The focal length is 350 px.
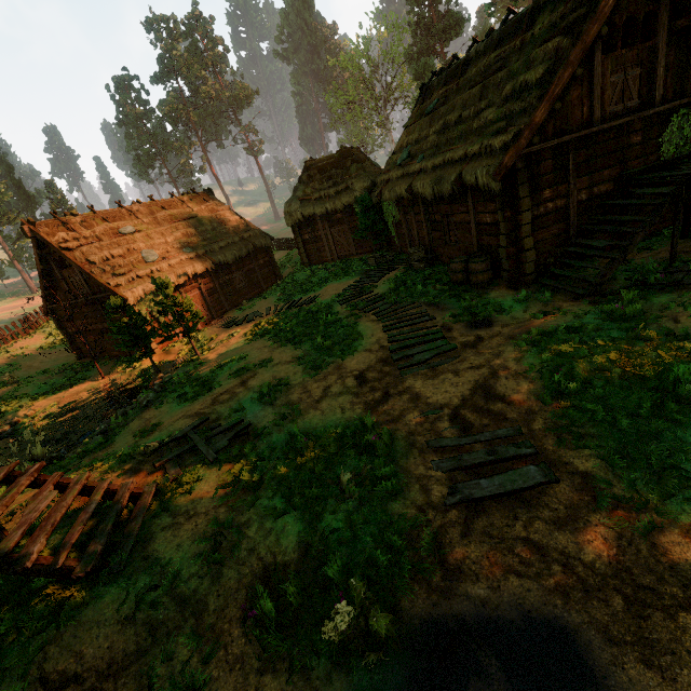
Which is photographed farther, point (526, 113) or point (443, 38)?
point (443, 38)

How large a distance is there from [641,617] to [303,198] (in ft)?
76.6

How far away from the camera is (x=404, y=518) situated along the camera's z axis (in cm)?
424

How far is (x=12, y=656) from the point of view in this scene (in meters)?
4.09

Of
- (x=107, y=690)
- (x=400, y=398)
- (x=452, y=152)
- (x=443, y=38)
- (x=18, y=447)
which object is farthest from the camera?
(x=443, y=38)

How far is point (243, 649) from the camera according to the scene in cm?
371

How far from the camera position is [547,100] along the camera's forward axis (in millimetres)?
8945

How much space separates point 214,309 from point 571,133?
1965 cm

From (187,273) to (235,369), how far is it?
11.6 m

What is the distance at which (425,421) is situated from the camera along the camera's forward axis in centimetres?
606

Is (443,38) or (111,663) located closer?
(111,663)

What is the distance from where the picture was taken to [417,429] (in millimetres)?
5953

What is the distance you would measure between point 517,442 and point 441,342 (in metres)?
3.88

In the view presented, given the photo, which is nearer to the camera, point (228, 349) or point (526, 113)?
point (526, 113)

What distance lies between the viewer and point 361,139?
216ft

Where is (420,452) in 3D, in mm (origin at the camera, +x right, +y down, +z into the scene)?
(1170, 1675, 5387)

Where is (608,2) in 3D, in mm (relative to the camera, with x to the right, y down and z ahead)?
(6438, -8395, 8461)

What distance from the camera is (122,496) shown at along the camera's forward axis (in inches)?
230

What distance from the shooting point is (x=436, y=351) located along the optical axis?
8.31 metres

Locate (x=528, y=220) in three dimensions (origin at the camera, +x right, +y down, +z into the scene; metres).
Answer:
(5.25, -3.58, 9.91)

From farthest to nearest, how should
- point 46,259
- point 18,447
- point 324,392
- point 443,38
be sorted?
point 443,38, point 46,259, point 18,447, point 324,392

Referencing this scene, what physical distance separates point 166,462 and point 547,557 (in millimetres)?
6683

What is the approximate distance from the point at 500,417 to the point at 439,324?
4559mm
